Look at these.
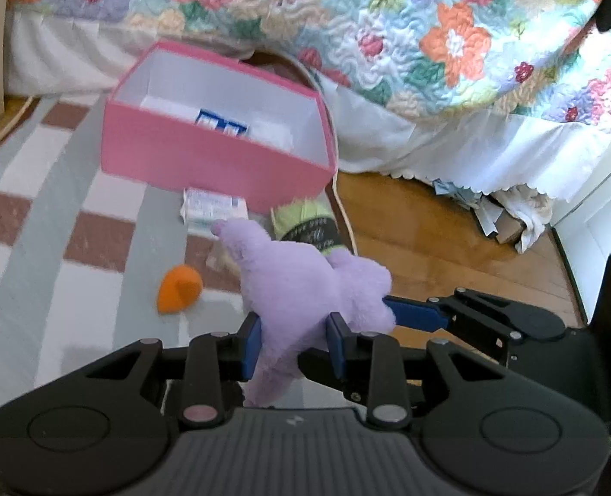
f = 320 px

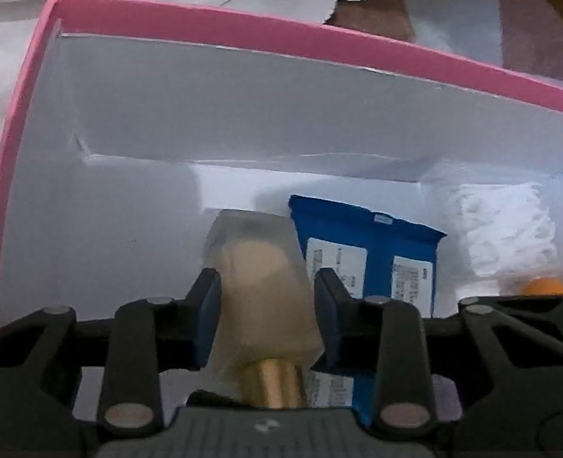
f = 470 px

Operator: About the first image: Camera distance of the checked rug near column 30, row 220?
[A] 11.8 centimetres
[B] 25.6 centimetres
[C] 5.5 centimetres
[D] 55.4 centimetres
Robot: B
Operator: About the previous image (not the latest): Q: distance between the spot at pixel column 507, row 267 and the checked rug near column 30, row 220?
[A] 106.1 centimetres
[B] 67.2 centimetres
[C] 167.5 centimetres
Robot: A
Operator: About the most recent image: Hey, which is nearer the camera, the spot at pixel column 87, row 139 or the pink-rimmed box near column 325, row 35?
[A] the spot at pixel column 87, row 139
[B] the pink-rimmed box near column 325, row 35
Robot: B
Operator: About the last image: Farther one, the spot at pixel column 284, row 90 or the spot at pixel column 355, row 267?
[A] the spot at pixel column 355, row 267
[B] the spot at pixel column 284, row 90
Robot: A
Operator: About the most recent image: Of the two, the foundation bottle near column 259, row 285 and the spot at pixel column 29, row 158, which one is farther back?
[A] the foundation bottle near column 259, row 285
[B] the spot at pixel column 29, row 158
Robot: A
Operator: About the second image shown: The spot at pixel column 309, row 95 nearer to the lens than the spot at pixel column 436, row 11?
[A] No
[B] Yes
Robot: B
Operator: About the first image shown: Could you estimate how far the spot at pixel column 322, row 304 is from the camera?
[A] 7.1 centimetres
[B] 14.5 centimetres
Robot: B
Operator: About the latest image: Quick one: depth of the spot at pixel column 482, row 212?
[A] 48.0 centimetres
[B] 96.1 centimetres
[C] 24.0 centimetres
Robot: C
